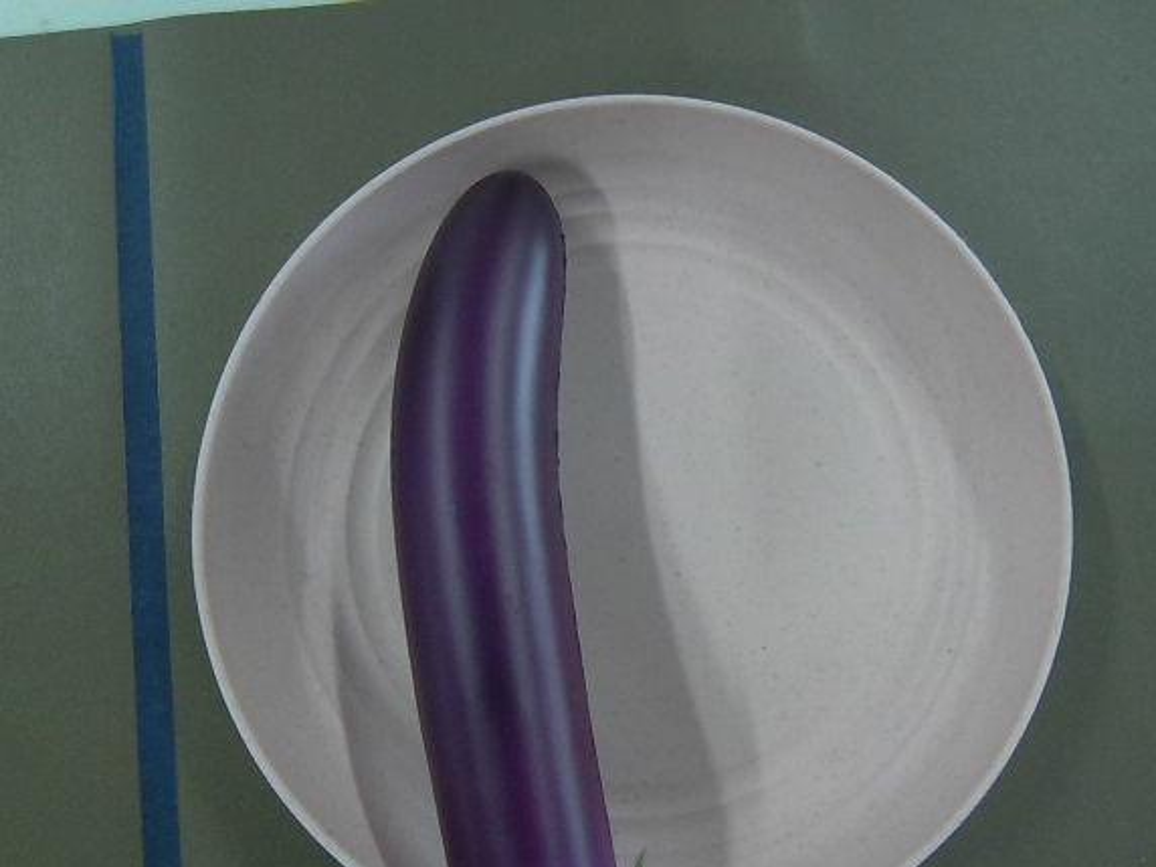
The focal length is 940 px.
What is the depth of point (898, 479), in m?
0.274
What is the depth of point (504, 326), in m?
0.241
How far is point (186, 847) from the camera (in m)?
0.256
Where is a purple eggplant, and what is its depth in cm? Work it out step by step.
Location: (500, 692)
Endpoints: (402, 585), (567, 570)
Apparent span = sqrt((567 - 402)^2 + (585 - 570)^2) = 166 px
Actual span ≈ 4.0 cm
Depth = focal length * actual span / apparent span = 940 * 4.0 / 166 = 22.7 cm
